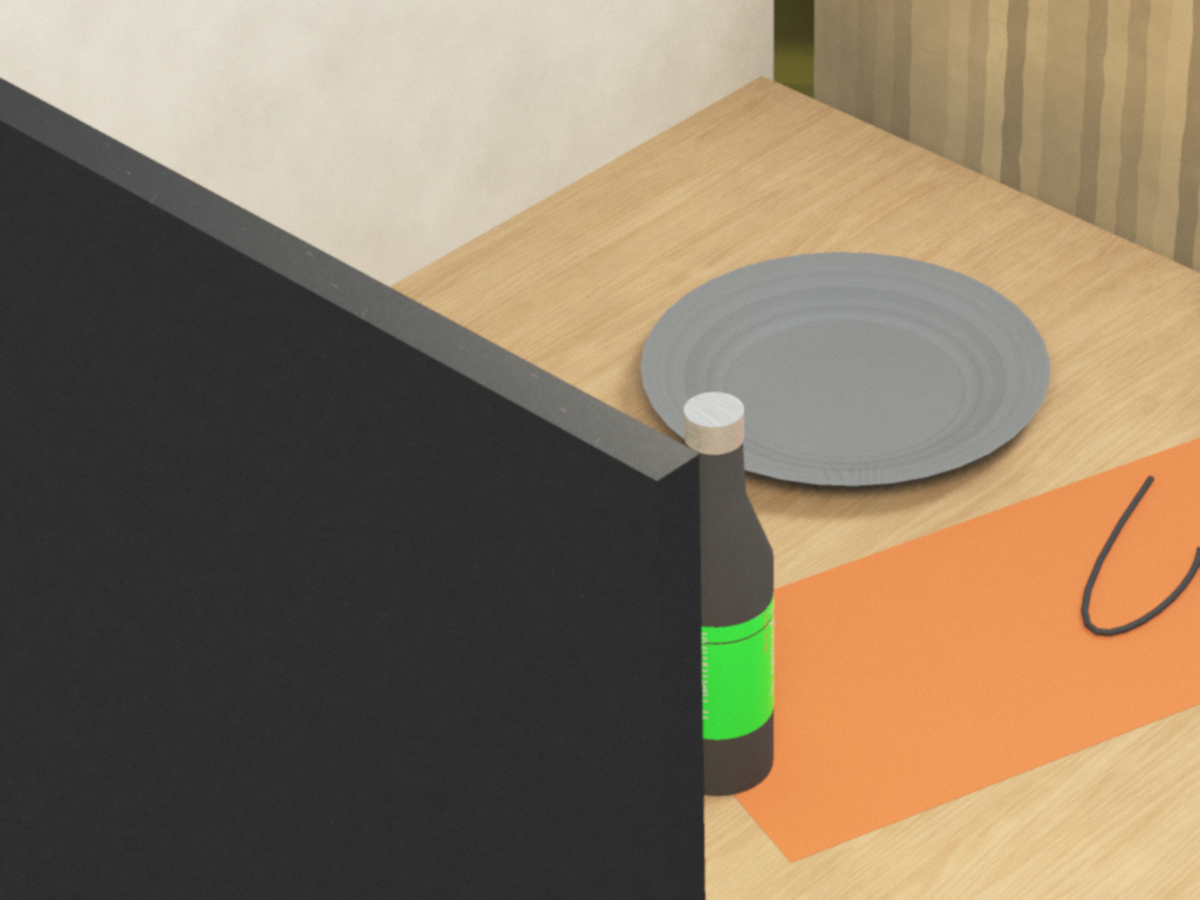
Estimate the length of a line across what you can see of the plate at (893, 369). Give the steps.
Actual size ≈ 24.8 cm
Edge pixels: (641, 369), (1049, 369)
Apparent size = 1049 − 641 = 408 px
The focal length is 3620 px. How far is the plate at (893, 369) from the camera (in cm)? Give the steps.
Distance from the camera = focal length × actual size ÷ apparent size = 3620 × 24.8 ÷ 408 = 220.0 cm
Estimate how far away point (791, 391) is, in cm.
221.3
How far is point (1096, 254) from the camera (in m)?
2.33
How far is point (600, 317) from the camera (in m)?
2.29
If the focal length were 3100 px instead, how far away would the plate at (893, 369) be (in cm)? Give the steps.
Distance from the camera = focal length × actual size ÷ apparent size = 3100 × 24.8 ÷ 408 = 188.4 cm
